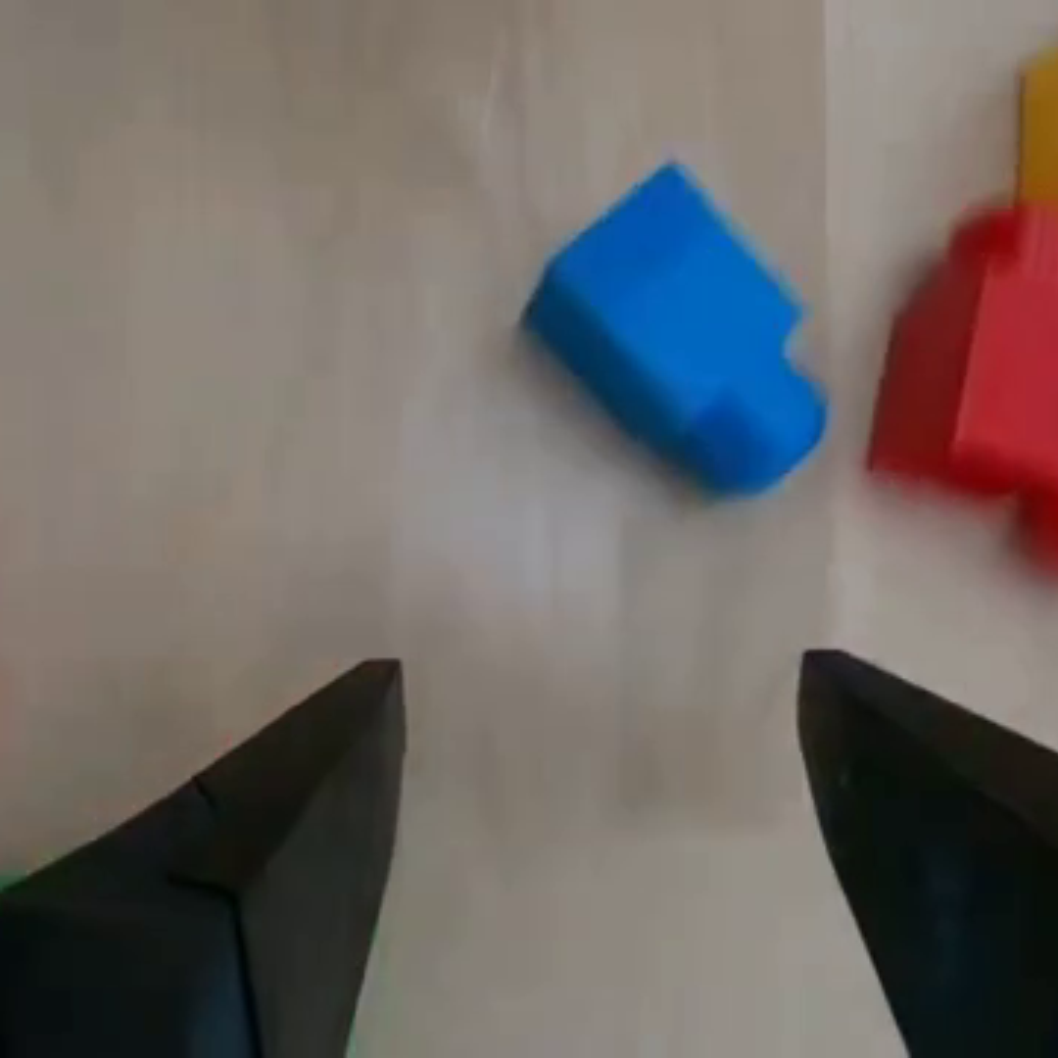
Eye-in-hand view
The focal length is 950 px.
To slide the red block at pixel (1003, 348) away from the small blue block at pixel (662, 312), which way should I push it, left or right, from the camera's view? -> Right.
For a vector drawn from the small blue block at pixel (662, 312) to the red block at pixel (1003, 348) in image coordinates, does its horizontal component point left or right? -> Right.
